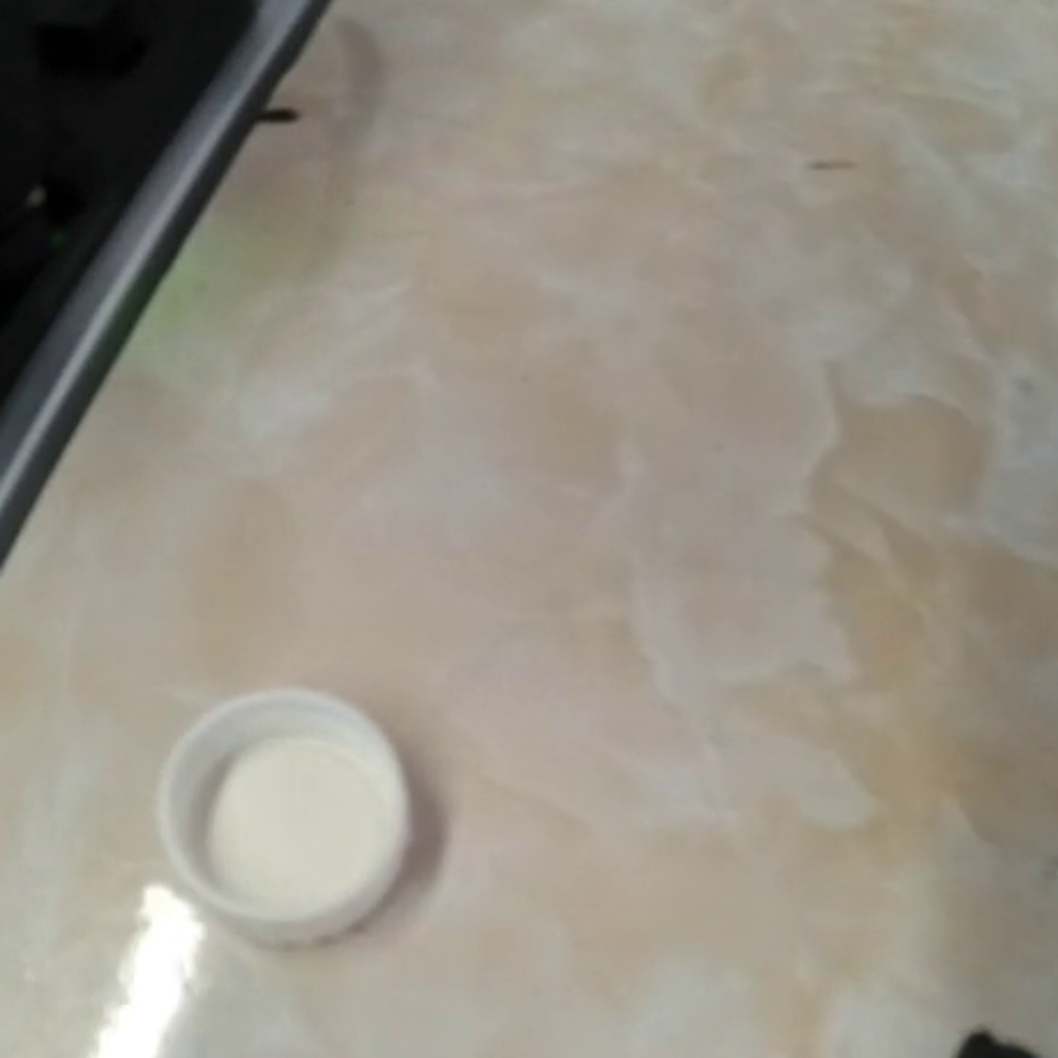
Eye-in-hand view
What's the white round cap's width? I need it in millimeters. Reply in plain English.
I'd estimate 31 mm.

